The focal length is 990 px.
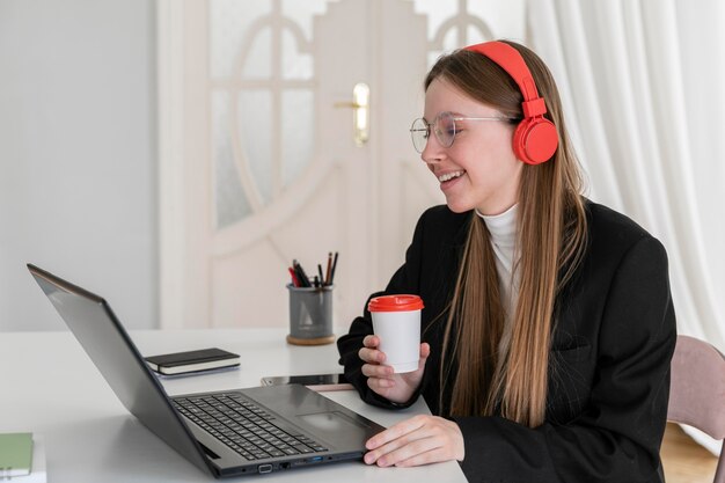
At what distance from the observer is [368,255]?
412 centimetres

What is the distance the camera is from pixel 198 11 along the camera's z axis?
3.99 meters

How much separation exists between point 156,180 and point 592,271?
8.99 feet

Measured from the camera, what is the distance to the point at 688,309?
360 cm

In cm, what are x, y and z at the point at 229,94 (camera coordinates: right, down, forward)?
(-54, -60, 403)

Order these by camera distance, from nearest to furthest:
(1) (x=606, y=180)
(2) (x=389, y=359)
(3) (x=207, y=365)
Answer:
(2) (x=389, y=359) < (3) (x=207, y=365) < (1) (x=606, y=180)

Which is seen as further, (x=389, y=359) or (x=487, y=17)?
(x=487, y=17)

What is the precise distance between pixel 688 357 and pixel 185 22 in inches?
110

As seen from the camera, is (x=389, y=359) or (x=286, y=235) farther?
(x=286, y=235)

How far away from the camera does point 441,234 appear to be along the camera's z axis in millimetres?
1902

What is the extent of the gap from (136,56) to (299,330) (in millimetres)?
2343

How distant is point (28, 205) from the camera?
3988mm

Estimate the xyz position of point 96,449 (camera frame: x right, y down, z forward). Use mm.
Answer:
(-344, 270, 1285)

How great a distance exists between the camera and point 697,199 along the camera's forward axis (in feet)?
11.8

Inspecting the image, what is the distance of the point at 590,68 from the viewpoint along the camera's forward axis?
149 inches

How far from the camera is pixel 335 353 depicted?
1.90m

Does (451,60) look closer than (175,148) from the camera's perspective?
Yes

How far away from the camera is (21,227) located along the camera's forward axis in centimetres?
399

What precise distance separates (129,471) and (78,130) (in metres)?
2.99

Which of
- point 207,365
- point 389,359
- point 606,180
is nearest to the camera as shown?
point 389,359

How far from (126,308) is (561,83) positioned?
6.41 ft

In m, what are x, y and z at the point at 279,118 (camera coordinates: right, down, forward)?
(-0.34, -0.50, 4.05)

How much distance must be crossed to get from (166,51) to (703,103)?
206 cm
